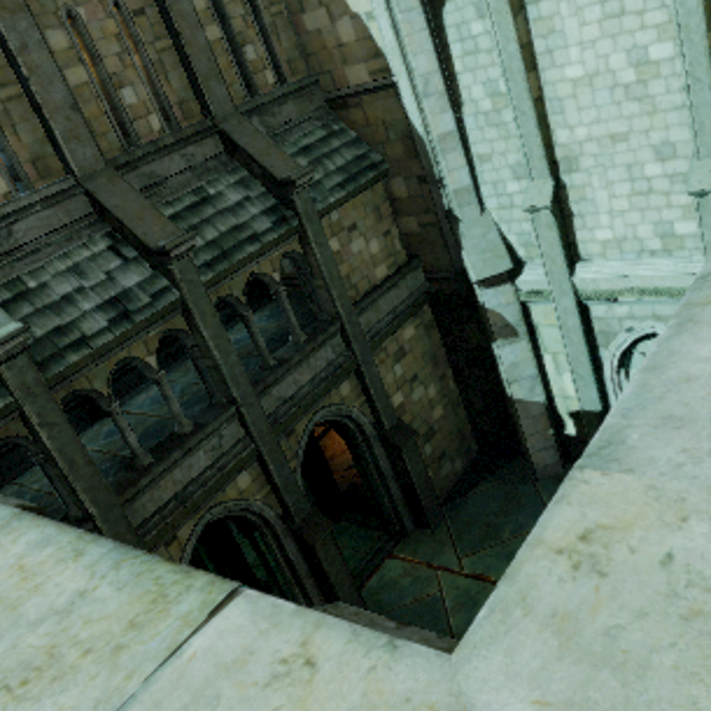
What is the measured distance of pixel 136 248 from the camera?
1350 cm

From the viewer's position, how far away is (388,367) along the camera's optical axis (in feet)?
57.5

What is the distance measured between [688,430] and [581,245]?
14004mm

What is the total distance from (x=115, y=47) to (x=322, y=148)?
4.69 m

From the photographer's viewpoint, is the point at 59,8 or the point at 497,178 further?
the point at 497,178

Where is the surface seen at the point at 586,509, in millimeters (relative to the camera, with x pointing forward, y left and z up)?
(1947, -625, -410)

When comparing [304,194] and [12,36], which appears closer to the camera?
[12,36]

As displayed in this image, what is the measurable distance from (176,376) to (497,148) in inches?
385

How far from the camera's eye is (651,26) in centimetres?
1243

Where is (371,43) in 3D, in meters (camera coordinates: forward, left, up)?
(16.10, -0.43, 6.79)

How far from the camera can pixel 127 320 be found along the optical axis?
41.9ft

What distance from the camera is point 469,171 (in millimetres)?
15954

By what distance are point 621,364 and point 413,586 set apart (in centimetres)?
690

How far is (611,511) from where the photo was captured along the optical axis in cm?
190

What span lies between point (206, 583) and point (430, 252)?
16498 millimetres

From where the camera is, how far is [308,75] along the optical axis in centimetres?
1706

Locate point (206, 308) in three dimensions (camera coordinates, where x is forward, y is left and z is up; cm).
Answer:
(1369, 258, 85)

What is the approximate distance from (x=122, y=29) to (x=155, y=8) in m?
0.87

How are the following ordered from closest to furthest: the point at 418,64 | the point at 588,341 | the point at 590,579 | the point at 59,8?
the point at 590,579 → the point at 59,8 → the point at 418,64 → the point at 588,341

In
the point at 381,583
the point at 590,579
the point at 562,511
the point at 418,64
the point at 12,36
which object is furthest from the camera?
the point at 381,583

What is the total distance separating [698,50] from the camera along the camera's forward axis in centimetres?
1175

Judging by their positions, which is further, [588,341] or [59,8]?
[588,341]

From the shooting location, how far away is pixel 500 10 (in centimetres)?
1354
